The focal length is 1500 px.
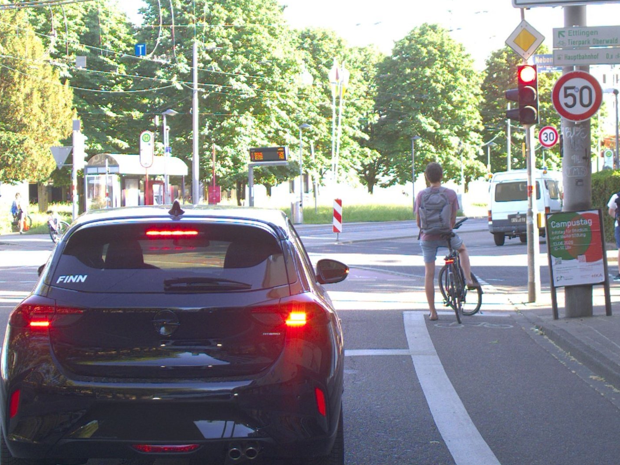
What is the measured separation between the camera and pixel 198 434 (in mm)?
6855

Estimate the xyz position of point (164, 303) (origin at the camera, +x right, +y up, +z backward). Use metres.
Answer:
(-0.68, -0.33, -7.06)

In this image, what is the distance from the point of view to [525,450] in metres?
9.11

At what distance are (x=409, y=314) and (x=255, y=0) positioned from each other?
57.4 metres

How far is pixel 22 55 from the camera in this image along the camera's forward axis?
63425 mm

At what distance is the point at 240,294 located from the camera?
707 centimetres

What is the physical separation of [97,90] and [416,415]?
6654 cm

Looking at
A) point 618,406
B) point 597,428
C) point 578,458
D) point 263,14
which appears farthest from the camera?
point 263,14

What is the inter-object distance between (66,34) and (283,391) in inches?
2671

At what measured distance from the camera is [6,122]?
63516 mm

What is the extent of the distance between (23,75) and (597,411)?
2164 inches

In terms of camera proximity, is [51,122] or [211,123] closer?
[51,122]

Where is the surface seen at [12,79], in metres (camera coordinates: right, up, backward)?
(-12.63, 6.47, -63.52)

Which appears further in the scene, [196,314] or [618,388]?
[618,388]

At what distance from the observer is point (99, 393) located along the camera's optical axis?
694 centimetres

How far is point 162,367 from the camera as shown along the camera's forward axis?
691cm

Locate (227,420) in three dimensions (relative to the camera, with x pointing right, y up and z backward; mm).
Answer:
(-381, -863, -6918)

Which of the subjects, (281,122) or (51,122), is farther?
(281,122)

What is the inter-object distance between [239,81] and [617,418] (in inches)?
2508

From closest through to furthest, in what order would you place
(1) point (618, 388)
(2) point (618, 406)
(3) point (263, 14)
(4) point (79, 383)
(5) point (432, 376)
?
1. (4) point (79, 383)
2. (2) point (618, 406)
3. (1) point (618, 388)
4. (5) point (432, 376)
5. (3) point (263, 14)

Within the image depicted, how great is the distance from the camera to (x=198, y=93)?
7408 centimetres

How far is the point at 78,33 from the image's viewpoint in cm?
7321

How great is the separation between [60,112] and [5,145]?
2786mm
